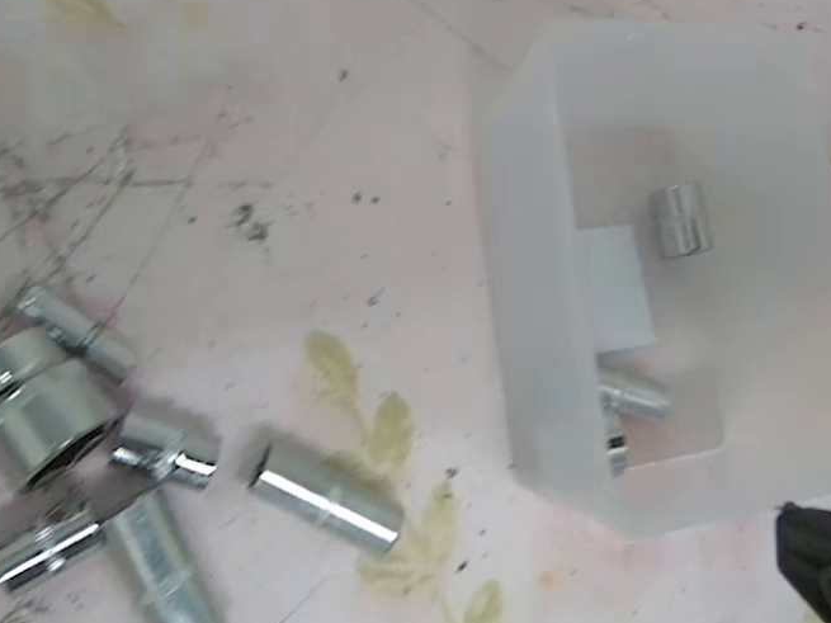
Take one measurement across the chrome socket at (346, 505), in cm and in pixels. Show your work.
Actual size ≈ 4.9 cm
Endpoints: (257, 460), (400, 533)
Size in pixels = √((400 - 257)² + (533 - 460)²) = 161 px
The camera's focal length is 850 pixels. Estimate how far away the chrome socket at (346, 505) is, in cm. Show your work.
Distance = focal length · actual size / size in pixels = 850 · 4.9 / 161 = 25.9 cm
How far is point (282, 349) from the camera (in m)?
0.28
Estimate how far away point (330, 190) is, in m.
0.30
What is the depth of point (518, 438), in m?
0.30
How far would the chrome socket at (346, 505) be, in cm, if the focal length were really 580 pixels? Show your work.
Distance = focal length · actual size / size in pixels = 580 · 4.9 / 161 = 17.7 cm
